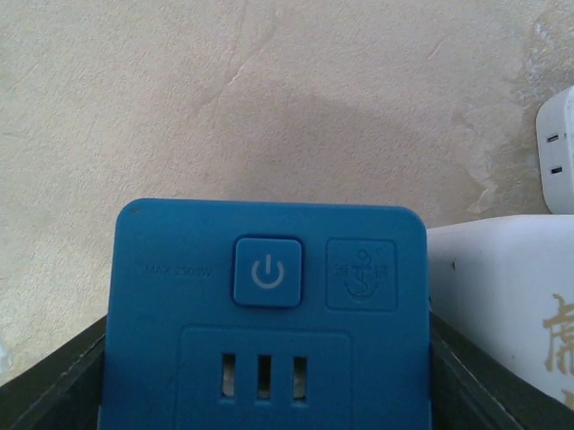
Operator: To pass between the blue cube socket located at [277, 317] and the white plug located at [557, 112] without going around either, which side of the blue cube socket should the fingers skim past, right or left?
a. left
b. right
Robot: b
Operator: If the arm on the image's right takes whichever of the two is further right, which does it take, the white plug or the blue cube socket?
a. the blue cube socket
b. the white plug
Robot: b
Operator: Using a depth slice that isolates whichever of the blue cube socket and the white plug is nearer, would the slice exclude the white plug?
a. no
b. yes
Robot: b
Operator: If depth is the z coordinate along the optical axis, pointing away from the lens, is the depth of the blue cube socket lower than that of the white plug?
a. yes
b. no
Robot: a
